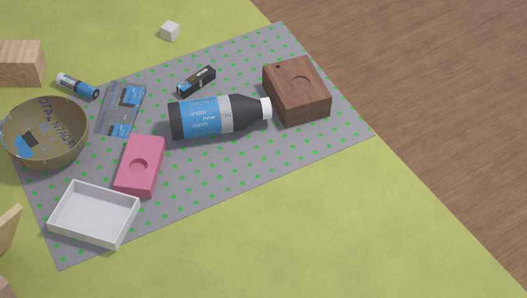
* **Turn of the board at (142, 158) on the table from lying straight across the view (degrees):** 82
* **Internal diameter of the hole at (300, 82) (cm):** 3
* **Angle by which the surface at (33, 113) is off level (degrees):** 67
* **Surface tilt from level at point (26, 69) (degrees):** 90
